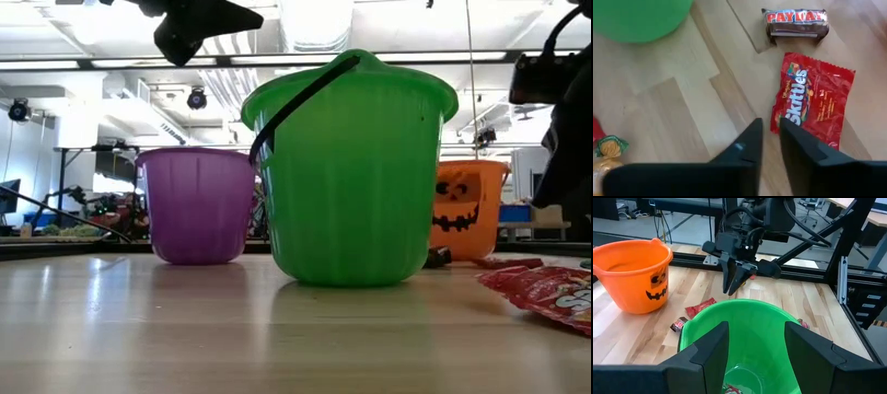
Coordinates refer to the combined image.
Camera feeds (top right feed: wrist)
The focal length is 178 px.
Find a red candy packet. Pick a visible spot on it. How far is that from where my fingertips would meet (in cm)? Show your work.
Where the fingertips would meet: at (775, 127), depth ≈ 10.9 cm
Red candy packet: at (813, 101), depth ≈ 16.1 cm
Ahead = object depth - fingertip depth = 16.1 - 10.9 = 5.2 cm
Right of the fingertips ≈ 3.9 cm
Down from the fingertips ≈ -1.5 cm
Straight-line distance = √(ahead² + right² + down²) = √(5.2² + 3.9² + (-1.5)²) = 6.7 cm
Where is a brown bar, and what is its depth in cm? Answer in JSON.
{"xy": [796, 24], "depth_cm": 17.0}
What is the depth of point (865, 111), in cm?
17.2
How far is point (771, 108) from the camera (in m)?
0.173
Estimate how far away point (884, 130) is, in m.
0.168
